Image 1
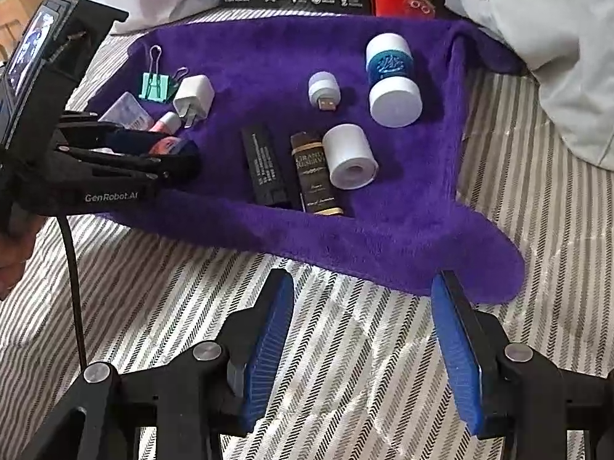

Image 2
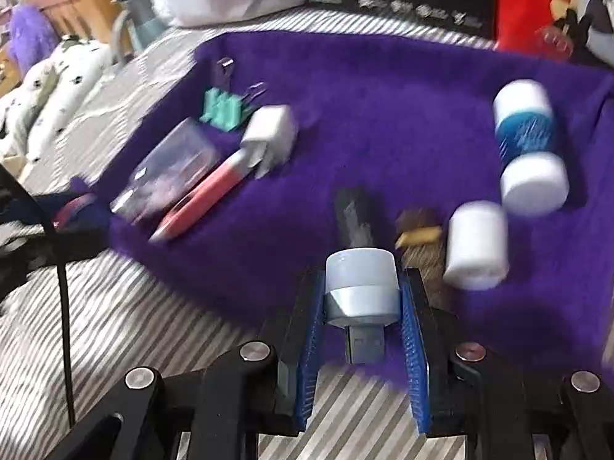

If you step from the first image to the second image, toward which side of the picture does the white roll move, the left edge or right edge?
Right edge.
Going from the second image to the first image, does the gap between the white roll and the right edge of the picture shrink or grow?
Grow.
